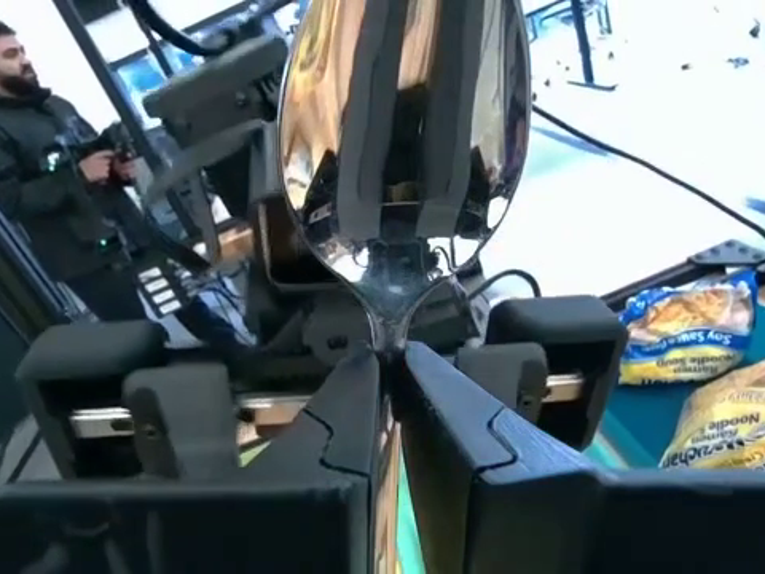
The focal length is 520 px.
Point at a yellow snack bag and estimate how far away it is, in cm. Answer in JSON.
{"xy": [689, 324], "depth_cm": 48.4}
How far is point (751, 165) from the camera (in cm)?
243.2
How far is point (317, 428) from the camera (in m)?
0.07
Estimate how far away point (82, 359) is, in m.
0.15
